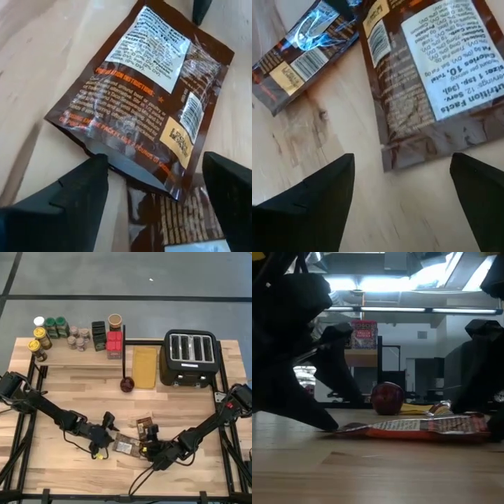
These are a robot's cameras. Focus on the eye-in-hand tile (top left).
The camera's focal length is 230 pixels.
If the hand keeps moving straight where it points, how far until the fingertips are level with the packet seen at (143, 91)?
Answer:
About 1.1 cm.
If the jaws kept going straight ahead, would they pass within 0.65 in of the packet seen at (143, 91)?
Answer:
no
